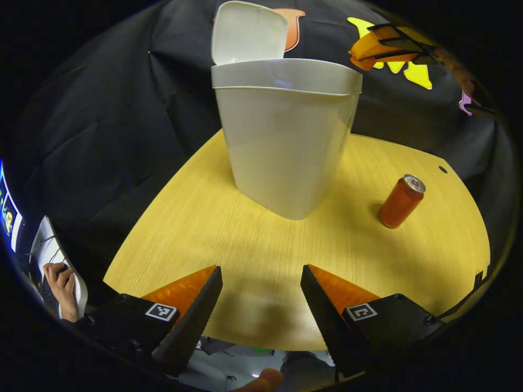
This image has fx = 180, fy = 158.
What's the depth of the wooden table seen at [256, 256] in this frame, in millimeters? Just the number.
255
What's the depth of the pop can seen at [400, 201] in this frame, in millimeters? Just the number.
230
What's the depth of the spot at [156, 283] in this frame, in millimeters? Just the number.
207
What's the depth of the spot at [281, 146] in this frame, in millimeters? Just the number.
210
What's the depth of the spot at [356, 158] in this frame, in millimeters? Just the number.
451
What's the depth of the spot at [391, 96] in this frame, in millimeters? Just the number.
364
